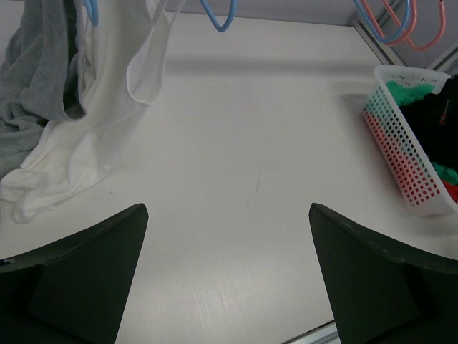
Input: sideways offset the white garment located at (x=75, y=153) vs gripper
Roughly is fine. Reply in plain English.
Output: 22 centimetres left, more or less.
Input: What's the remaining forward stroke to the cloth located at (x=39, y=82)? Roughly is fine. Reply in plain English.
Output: Roughly 25 centimetres ahead of the tips.
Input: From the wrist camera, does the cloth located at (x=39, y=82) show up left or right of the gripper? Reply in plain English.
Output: Hmm, left.
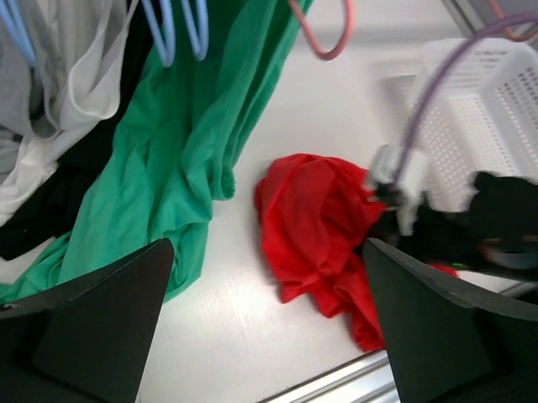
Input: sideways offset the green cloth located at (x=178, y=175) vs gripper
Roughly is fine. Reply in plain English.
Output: 10 centimetres left, more or less.
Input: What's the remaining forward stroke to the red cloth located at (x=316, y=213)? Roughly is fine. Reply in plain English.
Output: Roughly 17 centimetres ahead of the tips.
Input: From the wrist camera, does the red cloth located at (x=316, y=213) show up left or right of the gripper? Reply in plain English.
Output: Hmm, right.
